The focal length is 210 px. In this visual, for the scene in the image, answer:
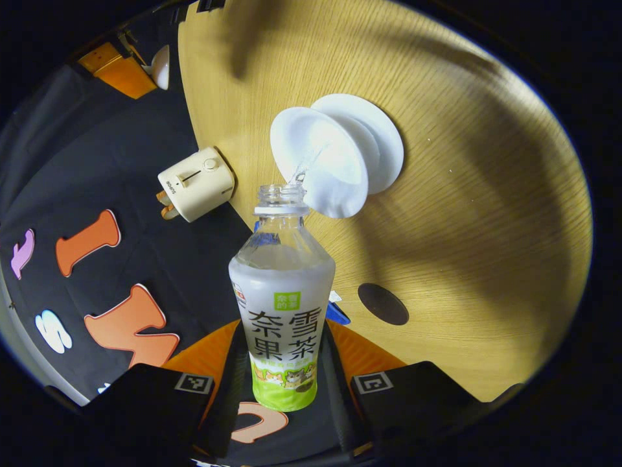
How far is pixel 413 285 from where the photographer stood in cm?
23.0

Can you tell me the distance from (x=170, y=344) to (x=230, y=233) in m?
0.44

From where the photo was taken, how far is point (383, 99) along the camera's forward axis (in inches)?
4.40

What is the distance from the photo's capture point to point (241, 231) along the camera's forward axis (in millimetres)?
627

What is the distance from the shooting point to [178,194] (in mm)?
375

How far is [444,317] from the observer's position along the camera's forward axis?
0.689ft

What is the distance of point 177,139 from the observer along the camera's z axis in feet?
1.74

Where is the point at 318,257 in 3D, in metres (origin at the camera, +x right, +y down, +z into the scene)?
(0.004, 0.014, 0.106)

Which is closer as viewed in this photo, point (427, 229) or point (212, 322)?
point (427, 229)

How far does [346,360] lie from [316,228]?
255 mm

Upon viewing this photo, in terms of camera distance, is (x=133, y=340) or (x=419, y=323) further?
(x=133, y=340)

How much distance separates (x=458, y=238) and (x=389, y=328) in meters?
0.29

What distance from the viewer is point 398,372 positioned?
2.63 inches

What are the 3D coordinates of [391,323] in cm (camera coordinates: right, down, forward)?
(15.4, 18.4, 32.8)

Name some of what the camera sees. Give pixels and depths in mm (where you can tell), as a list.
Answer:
- toaster (195, 183): 393 mm
- dark round coaster (383, 303): 304 mm
- clear water bottle (281, 278)
- white teacup (317, 161)

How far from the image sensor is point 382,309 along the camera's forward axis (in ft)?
1.05

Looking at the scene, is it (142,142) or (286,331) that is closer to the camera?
(286,331)

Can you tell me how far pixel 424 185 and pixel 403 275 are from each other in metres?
0.14
